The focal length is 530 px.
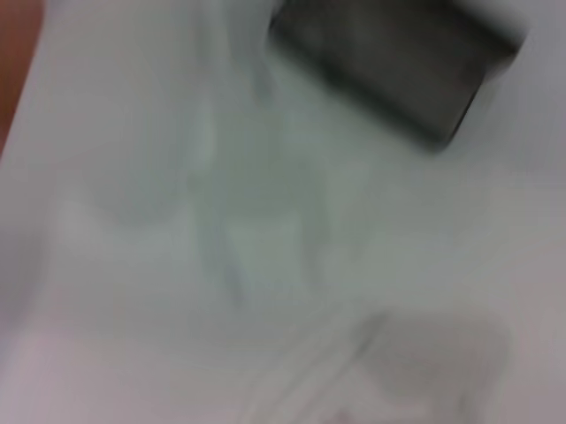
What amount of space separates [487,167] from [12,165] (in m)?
0.337

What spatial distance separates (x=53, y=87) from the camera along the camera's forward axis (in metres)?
0.362

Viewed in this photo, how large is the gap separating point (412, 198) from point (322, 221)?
7.4 cm

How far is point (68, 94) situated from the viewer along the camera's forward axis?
1.192 ft

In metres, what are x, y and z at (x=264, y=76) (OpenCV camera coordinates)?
(-0.017, -0.101, 0.392)

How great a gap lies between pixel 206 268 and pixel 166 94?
0.409 ft

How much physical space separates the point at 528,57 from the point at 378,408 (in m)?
0.301

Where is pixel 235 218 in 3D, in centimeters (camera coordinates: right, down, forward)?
(-3.6, 0.3, 36.7)

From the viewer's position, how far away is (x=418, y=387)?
1.208 feet

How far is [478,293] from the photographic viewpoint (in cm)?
39.4

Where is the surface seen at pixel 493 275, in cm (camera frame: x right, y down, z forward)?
(15.2, 4.5, 39.9)

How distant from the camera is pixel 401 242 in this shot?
0.390 meters

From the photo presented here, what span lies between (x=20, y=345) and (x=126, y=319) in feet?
0.203

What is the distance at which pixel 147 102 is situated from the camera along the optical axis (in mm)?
372

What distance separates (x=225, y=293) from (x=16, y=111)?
18.2 cm

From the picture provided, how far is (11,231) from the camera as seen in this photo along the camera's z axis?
13.25 inches

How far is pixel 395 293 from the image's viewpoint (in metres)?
0.380

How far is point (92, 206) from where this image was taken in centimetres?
35.0
